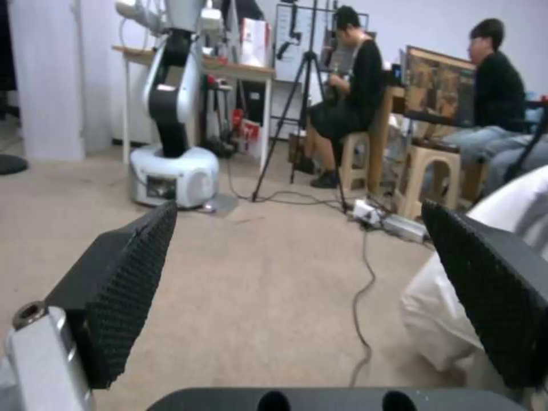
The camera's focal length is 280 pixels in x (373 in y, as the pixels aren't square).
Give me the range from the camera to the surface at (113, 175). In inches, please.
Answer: Along the camera's viewing axis, the surface at (113, 175) is 75.3 in out.
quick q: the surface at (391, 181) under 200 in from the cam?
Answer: Yep.
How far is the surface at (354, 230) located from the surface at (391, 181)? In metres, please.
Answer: From the surface at (354, 230) to the surface at (391, 181) it is 1.218 m.
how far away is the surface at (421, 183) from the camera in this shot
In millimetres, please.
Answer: Relative to the camera, the surface at (421, 183) sits at a depth of 1765 mm.
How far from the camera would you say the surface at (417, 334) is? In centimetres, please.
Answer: The surface at (417, 334) lies at roughly 78.5 cm from the camera.
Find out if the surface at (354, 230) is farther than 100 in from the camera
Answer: Nope.
